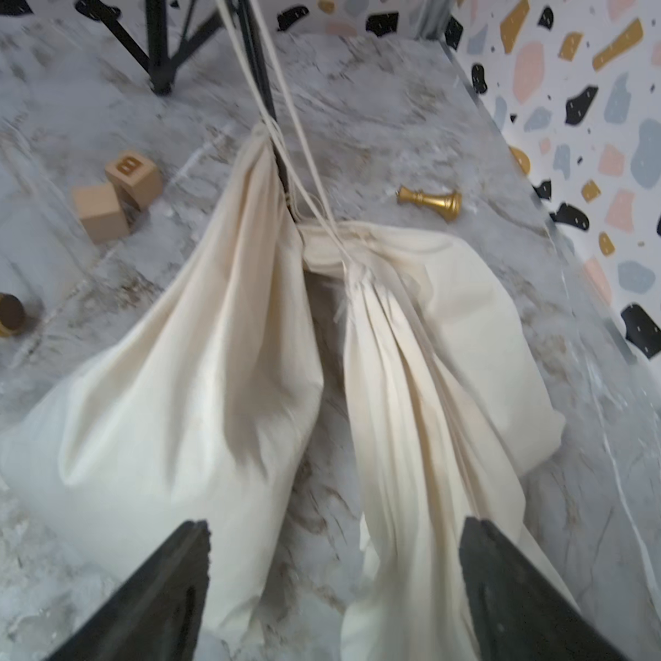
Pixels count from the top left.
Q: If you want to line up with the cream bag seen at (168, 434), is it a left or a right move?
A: left
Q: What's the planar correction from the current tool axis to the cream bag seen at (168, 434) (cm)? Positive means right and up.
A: (-7.9, -2.8)
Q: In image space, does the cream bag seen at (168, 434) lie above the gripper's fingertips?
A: yes
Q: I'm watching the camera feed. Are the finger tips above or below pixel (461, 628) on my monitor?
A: above
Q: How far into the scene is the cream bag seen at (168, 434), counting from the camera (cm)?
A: 16.9
